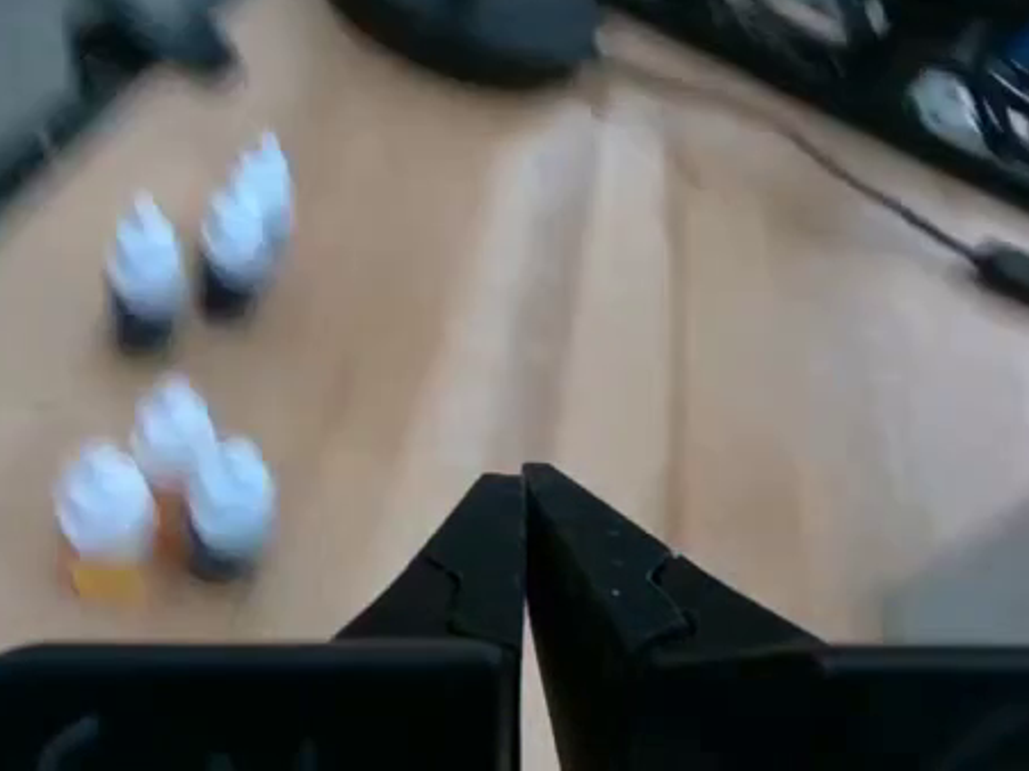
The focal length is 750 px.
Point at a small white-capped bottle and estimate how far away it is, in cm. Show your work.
Location: (149, 268)
Edge pixels: (109, 275), (184, 266)
Span in pixels = √((184 - 109)² + (275 - 266)²) = 76 px
Physical span ≈ 1.8 cm
Depth = focal length · physical span / span in pixels = 750 · 1.8 / 76 = 17.8 cm
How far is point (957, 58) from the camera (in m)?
0.455
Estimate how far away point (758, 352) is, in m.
0.309
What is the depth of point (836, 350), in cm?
32.9
